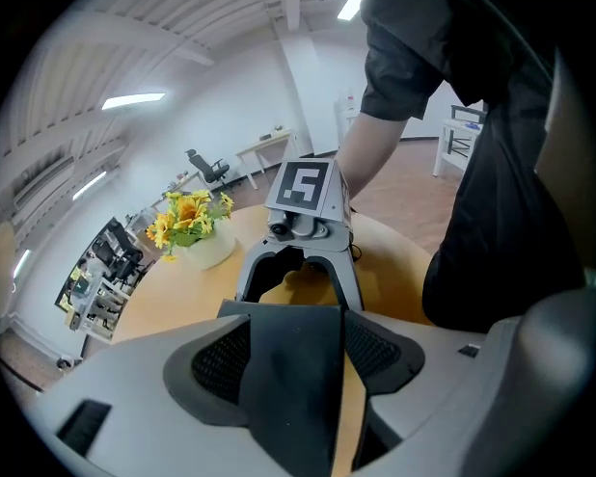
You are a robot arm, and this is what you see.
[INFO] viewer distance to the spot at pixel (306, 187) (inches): 5.8
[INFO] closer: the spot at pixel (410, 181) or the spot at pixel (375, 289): spot at pixel (375, 289)
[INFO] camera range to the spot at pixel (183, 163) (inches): 108.0
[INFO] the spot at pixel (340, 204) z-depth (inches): 5.5
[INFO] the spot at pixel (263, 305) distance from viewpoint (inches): 5.3
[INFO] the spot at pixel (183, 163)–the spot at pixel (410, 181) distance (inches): 178.8
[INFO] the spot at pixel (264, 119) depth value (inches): 97.1
